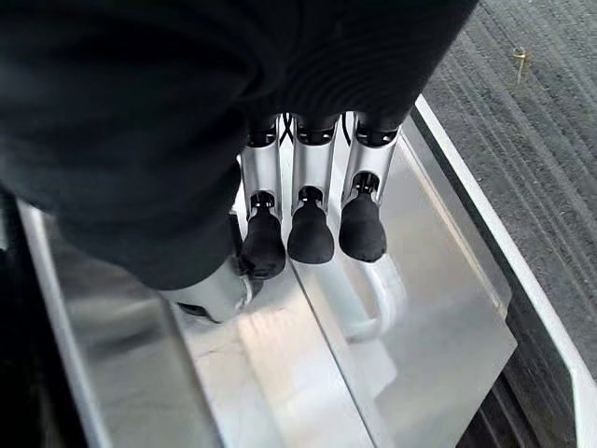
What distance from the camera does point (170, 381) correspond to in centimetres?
10.3

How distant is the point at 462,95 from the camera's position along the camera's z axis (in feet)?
1.845

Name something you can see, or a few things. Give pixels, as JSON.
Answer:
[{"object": "pale handle", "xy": [368, 299]}]

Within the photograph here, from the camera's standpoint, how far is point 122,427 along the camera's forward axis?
93mm

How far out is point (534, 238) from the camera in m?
0.516

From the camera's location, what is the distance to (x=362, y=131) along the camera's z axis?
4.84 inches

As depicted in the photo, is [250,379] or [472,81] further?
[472,81]

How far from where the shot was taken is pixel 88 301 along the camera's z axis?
10.6 centimetres

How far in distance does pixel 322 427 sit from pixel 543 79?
0.643 metres

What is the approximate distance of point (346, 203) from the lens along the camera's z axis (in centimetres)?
13.8

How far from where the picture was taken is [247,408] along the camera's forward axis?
10.5 centimetres

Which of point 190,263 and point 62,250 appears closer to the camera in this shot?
point 190,263

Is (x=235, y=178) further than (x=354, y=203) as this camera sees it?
No

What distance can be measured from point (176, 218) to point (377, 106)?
2.17 inches

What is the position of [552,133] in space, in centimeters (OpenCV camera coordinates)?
(43.9, -17.3, 48.4)

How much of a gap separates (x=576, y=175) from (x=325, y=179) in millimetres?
561

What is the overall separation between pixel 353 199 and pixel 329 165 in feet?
0.065

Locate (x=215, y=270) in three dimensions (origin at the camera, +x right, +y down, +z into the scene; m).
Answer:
(-0.021, 0.010, 0.091)
